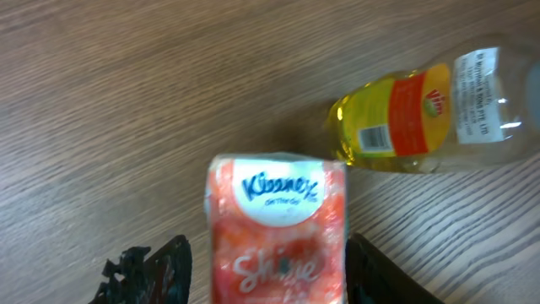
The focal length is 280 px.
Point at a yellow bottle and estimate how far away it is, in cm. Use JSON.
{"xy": [443, 117], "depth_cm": 12.0}
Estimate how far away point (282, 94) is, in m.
0.221
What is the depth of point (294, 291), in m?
0.104
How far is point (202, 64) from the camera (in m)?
0.208
